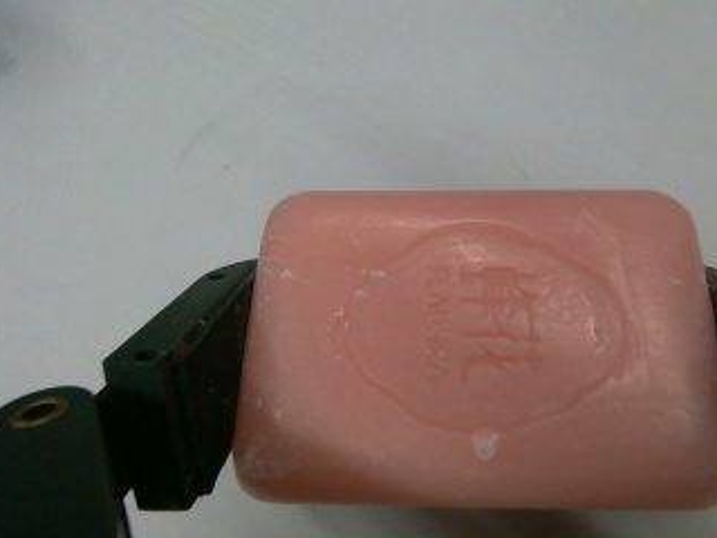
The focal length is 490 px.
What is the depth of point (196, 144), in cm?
16.9
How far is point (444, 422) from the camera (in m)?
0.071
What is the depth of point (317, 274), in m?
0.080
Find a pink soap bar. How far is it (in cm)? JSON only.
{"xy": [482, 366], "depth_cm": 7.3}
